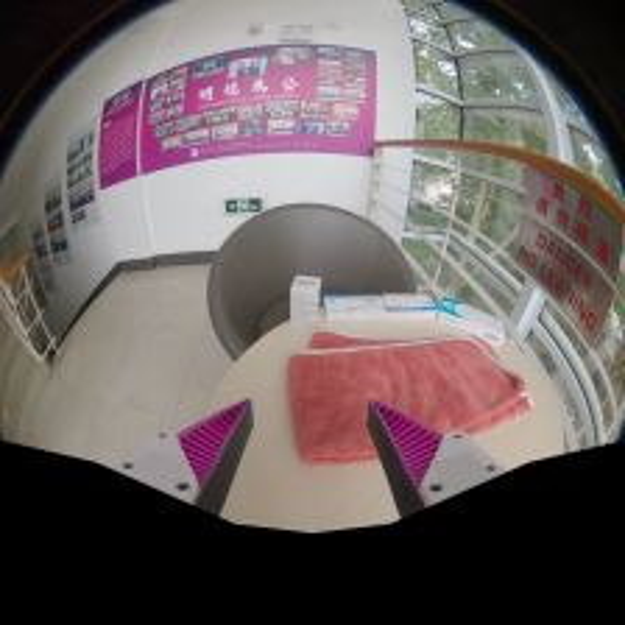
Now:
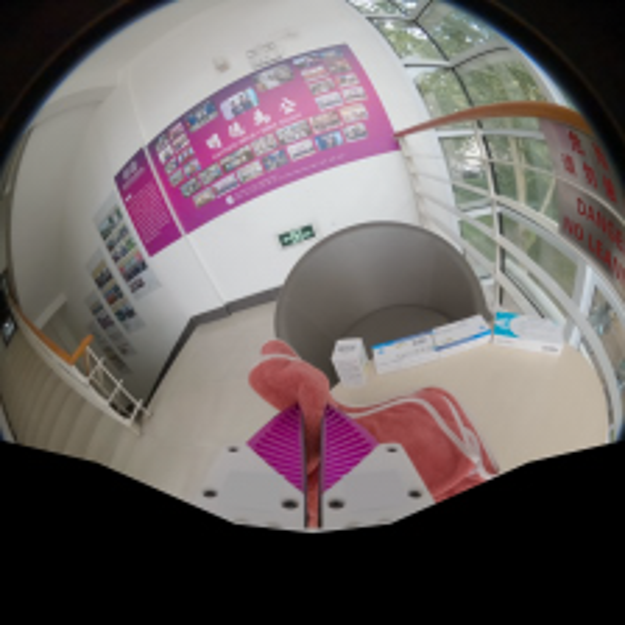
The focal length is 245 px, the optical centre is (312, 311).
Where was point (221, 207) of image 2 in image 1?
[184, 158]
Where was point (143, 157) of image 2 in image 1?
[138, 89]
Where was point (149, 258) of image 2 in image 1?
[99, 190]
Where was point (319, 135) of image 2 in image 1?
[304, 119]
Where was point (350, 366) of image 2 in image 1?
[307, 301]
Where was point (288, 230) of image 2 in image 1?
[237, 197]
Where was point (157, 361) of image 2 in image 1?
[75, 302]
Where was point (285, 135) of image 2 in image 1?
[273, 109]
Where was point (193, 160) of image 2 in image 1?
[180, 105]
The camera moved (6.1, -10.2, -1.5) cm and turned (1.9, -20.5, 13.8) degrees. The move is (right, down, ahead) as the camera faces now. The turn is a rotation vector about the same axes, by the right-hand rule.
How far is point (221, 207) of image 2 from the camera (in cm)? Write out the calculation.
Same point in image 1: (184, 158)
Lens distortion: too large to triangulate
Depth by eye ≈ 204.4 cm
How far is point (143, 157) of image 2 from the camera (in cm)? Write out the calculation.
Same point in image 1: (138, 89)
Lens distortion: too large to triangulate
Depth by eye ≈ 168.9 cm
